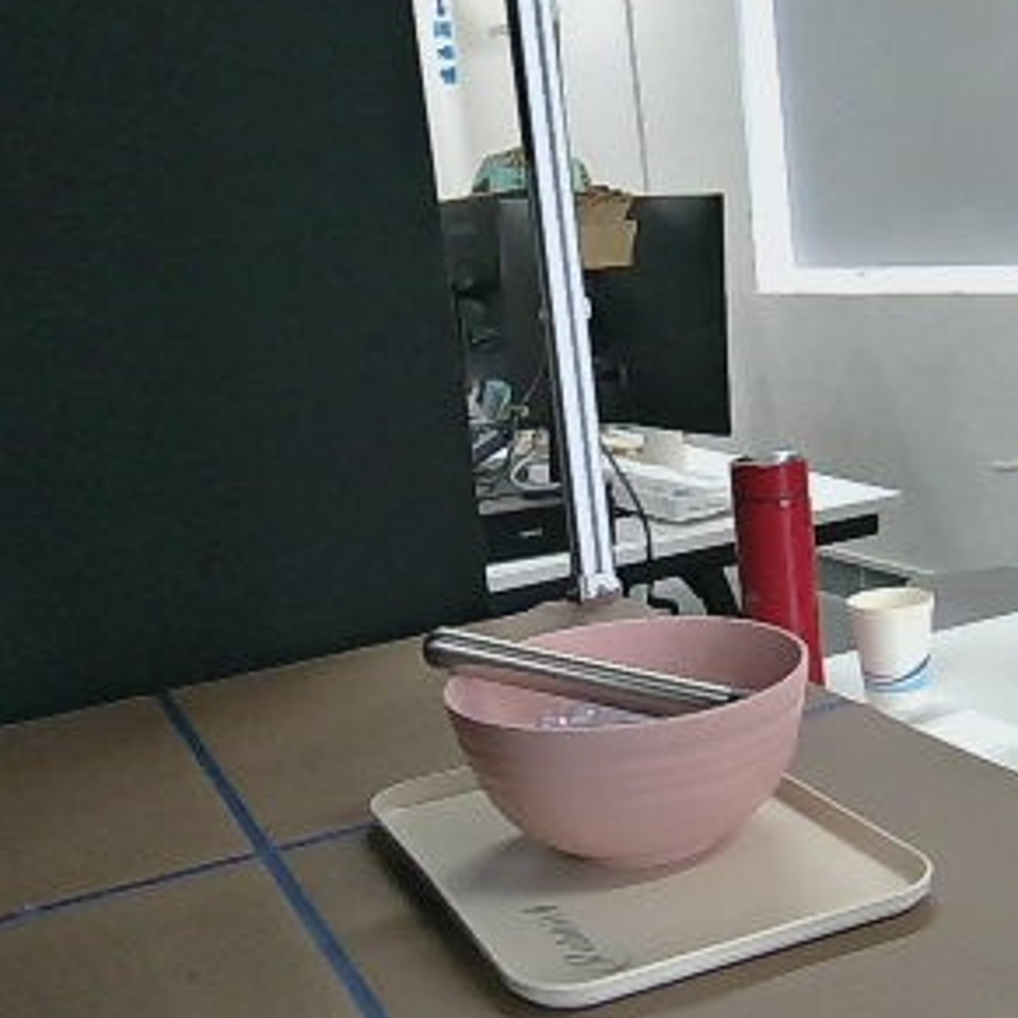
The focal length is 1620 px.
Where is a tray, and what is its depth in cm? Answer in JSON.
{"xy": [575, 932], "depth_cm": 78.3}
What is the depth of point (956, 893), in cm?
78.4
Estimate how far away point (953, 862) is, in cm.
81.5
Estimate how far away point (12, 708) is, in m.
1.280
